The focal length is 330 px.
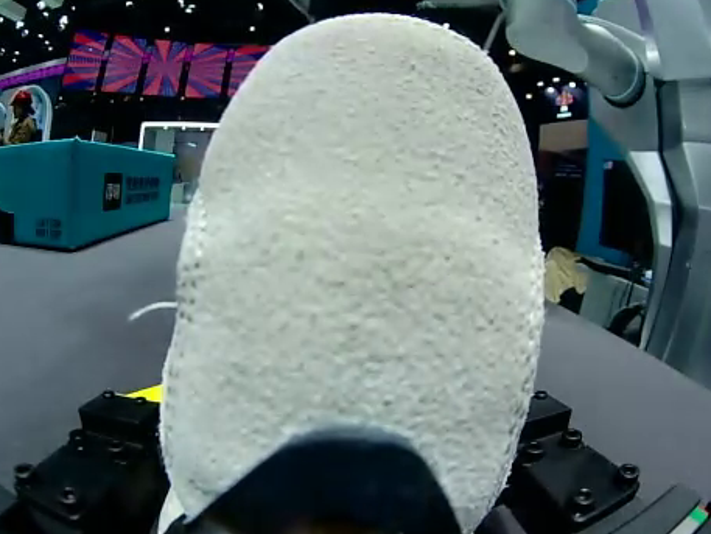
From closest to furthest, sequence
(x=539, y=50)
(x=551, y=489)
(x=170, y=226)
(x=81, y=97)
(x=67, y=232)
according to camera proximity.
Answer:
(x=551, y=489) → (x=67, y=232) → (x=539, y=50) → (x=170, y=226) → (x=81, y=97)

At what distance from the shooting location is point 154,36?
11.912 ft

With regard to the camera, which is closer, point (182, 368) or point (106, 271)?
point (182, 368)

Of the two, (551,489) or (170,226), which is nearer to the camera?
(551,489)

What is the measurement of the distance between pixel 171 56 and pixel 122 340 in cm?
579.4

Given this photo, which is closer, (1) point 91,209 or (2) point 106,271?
(2) point 106,271

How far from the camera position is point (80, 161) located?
0.934 ft

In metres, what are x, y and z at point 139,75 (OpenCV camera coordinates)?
(-3.421, -3.073, 3.766)

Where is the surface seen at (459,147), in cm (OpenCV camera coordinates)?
(1.9, -2.1, 5.4)

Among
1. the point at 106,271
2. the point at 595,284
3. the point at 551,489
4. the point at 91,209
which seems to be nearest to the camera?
the point at 551,489

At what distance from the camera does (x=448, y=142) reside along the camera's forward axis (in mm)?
54

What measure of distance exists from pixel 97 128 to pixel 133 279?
18.396 ft

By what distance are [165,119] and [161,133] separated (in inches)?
9.39

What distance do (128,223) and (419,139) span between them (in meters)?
0.55

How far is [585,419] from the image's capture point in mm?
142

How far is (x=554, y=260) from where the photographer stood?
2.16 metres

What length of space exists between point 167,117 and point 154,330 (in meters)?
5.47

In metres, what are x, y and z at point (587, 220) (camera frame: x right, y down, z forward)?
(1.721, -0.335, 1.984)

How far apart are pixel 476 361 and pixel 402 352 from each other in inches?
0.50

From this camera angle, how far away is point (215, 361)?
48 millimetres

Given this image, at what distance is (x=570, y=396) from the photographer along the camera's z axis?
16.8 cm

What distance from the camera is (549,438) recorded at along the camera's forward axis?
0.222 feet

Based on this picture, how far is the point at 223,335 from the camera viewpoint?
0.05 metres
